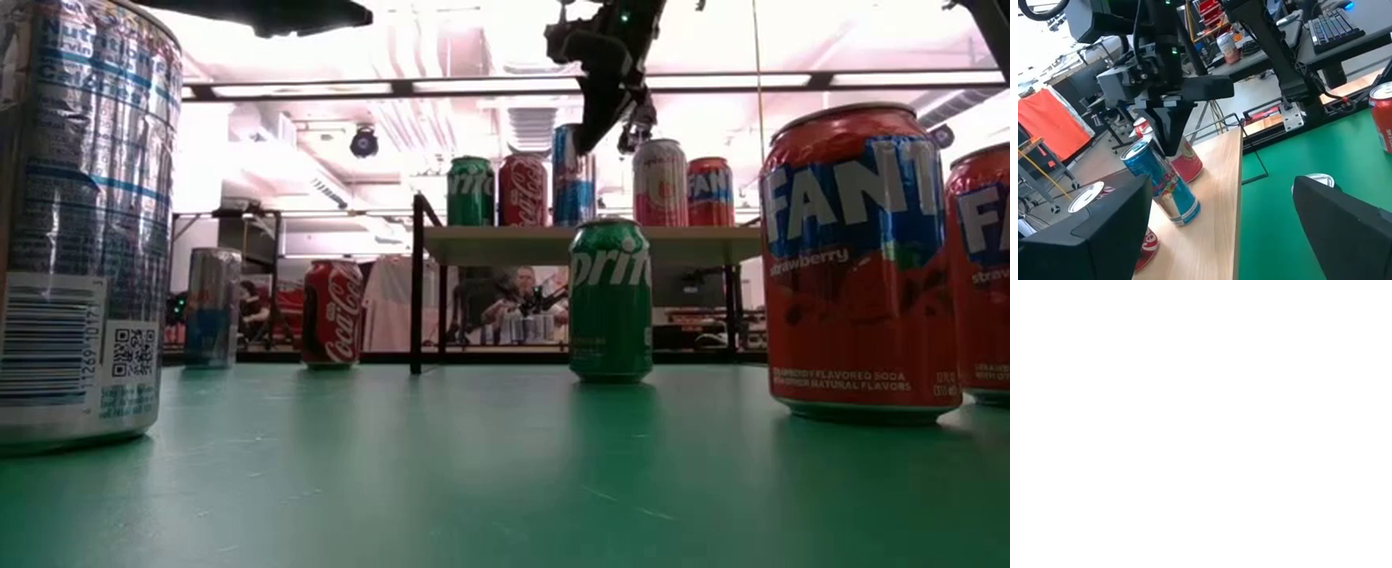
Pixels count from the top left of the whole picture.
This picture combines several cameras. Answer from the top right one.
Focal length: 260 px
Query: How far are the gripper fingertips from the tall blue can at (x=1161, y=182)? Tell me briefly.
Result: The fingertips are 24.4 cm from the tall blue can at (x=1161, y=182).
